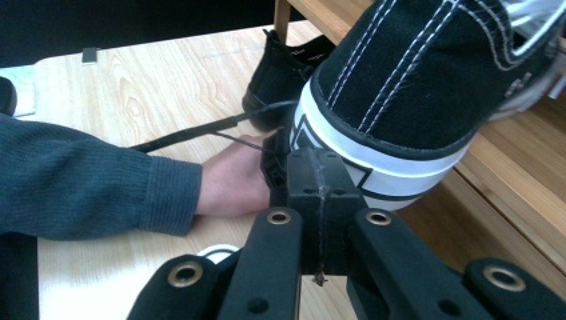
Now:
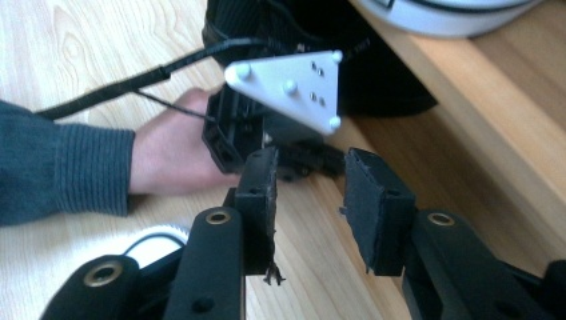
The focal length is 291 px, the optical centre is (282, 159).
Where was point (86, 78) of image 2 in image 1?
[145, 131]
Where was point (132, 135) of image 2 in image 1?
[200, 167]
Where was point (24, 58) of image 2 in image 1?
[97, 115]
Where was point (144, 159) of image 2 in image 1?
[211, 184]
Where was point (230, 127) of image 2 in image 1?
[284, 157]
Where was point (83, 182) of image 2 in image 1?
[166, 198]
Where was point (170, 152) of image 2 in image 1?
[231, 179]
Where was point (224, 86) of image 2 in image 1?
[278, 130]
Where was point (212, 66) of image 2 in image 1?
[247, 125]
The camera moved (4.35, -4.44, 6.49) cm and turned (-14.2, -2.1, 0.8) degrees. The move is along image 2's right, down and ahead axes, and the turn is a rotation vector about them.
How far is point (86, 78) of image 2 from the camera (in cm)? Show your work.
In image 1: (145, 131)
Lens distortion: small
With the camera's turn undone = (145, 131) rotated by (14.2, 2.1, -0.8) degrees = (150, 58)
Parallax in x = 150 − 86 = 64 px
Pixels from centre = 150 − 282 = -132 px
Depth = (focal length × move right − pixels from centre × move ahead) ÷ parallax = (291 × 4.35 − (-132) × 6.49) ÷ 64 = (1265.85 − (-856.68)) ÷ 64 = 2122.53 ÷ 64 = 33.2 cm
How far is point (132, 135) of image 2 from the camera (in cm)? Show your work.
In image 1: (200, 167)
Lens distortion: small
With the camera's turn undone = (200, 167) rotated by (14.2, 2.1, -0.8) degrees = (209, 95)
Parallax in x = 209 − 132 = 77 px
Pixels from centre = 209 − 282 = -73 px
Depth = (focal length × move right − pixels from centre × move ahead) ÷ parallax = (291 × 4.35 − (-73) × 6.49) ÷ 77 = (1265.85 − (-473.77)) ÷ 77 = 1739.62 ÷ 77 = 22.6 cm
